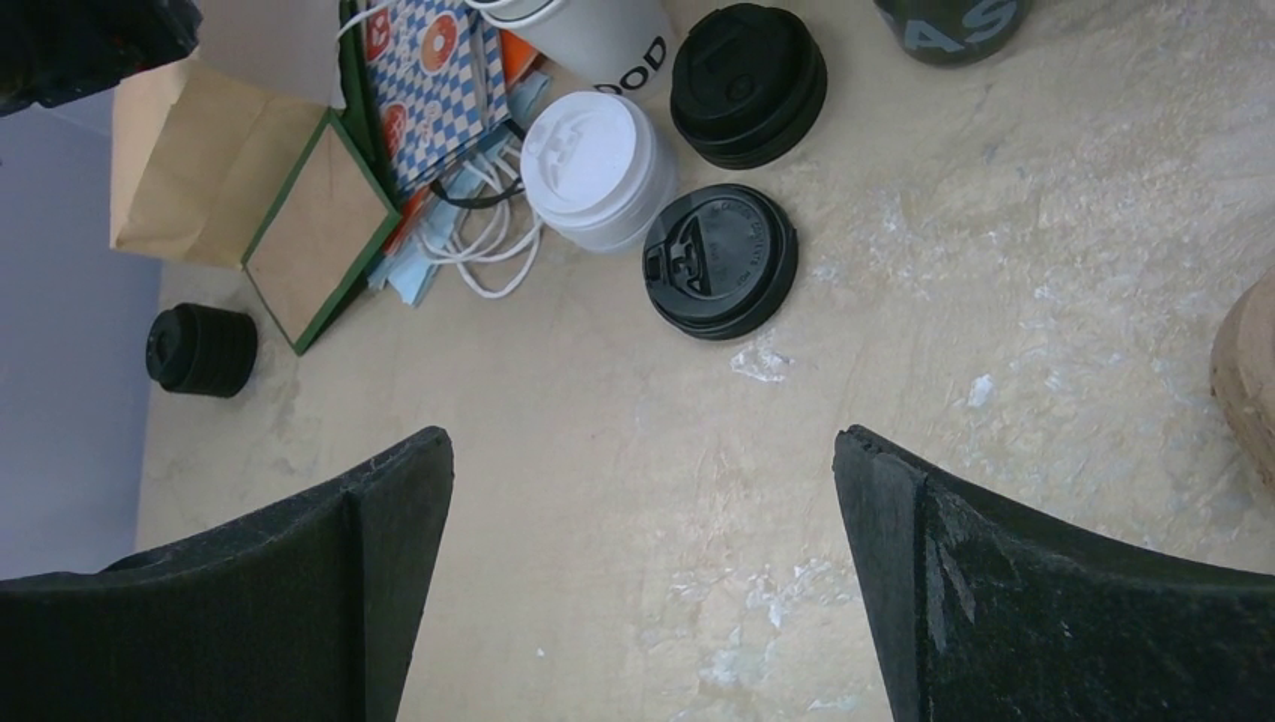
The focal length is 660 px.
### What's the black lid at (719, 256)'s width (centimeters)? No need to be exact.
9

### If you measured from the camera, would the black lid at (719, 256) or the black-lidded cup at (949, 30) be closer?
black-lidded cup

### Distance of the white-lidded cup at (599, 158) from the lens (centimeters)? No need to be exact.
39

